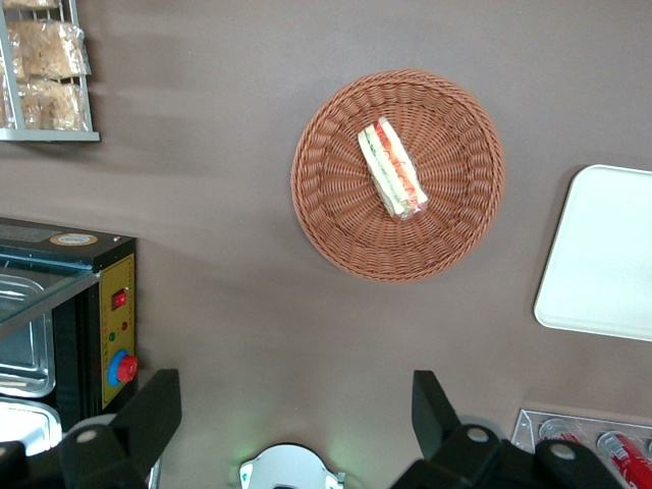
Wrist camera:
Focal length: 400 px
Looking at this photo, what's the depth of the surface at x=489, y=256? 24.8 in
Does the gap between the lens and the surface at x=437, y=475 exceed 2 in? yes
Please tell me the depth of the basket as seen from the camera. 23.9 in
